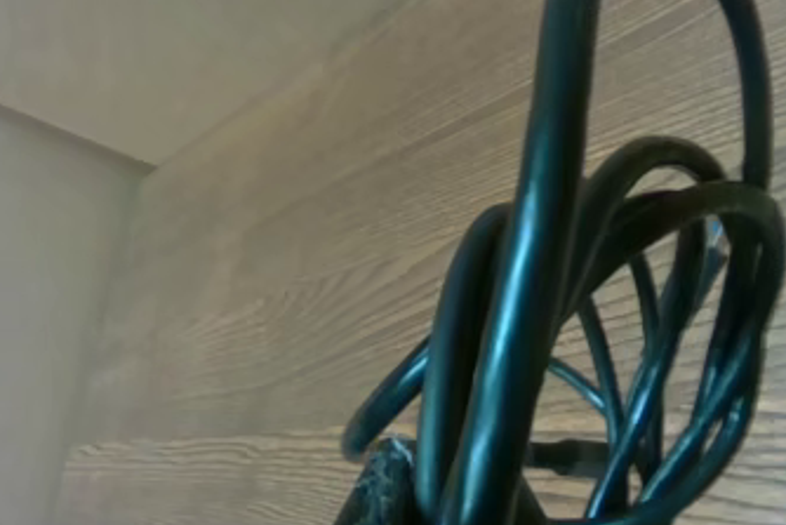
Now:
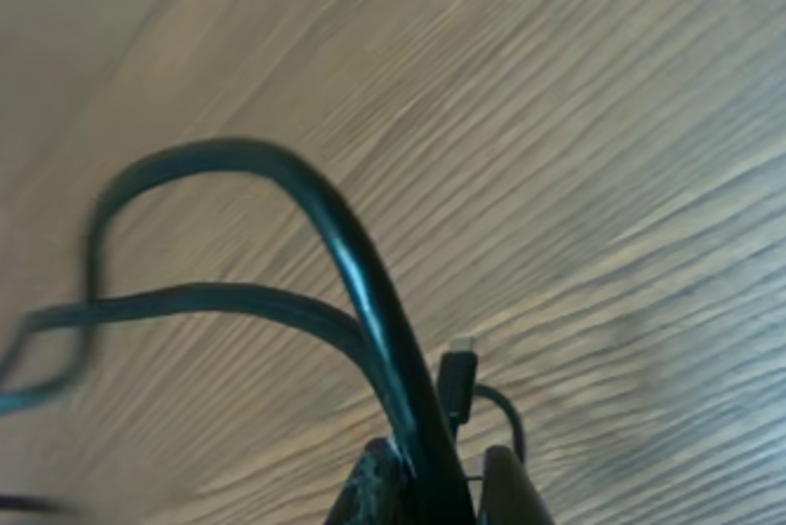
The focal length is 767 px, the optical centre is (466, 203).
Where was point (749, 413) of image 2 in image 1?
out of view
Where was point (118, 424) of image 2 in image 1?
[400, 318]
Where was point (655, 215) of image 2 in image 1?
out of view
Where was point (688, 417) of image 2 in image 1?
out of view
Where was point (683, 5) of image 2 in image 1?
out of view
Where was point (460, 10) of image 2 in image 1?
out of view
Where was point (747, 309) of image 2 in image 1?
out of view
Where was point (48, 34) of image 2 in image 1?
out of view
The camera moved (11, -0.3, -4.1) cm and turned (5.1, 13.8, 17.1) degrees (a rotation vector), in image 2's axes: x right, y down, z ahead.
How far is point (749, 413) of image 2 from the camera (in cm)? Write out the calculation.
Same point in image 1: out of view, so can't triangulate
Depth ≈ 25.9 cm
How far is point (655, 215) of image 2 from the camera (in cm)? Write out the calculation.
Same point in image 1: out of view, so can't triangulate
Depth ≈ 29.5 cm
